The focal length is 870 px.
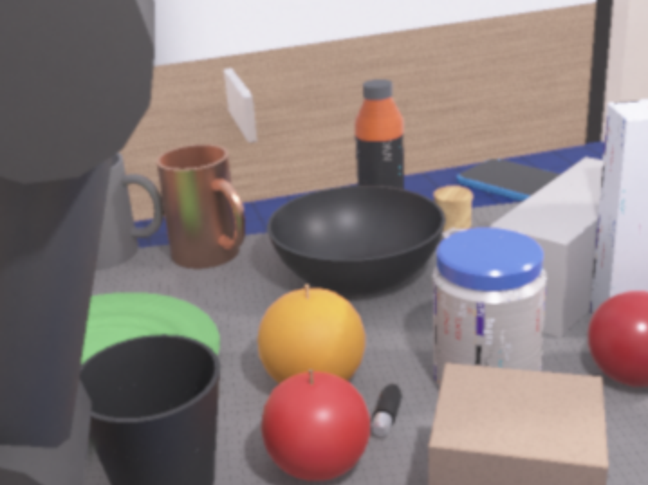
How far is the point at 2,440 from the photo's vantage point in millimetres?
359

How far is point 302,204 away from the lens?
2.690 feet

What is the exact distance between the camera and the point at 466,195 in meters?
0.851

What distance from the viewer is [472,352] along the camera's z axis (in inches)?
23.12

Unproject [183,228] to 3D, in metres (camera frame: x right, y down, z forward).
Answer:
(-0.132, -0.014, 0.805)

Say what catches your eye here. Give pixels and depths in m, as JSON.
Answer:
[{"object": "cup", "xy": [156, 448], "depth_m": 0.488}, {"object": "bottle", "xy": [379, 137], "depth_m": 0.882}, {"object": "bowl", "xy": [356, 235], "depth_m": 0.832}, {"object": "box", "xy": [518, 467], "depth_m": 0.454}]

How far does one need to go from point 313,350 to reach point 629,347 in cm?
20.8

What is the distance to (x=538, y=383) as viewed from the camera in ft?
1.659

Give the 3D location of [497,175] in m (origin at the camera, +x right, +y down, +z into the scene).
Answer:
(0.188, -0.073, 0.959)

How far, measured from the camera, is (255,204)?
95.3 centimetres

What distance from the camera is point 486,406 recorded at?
48.8 cm

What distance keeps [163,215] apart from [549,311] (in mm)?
373

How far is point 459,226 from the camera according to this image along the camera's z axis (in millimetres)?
854
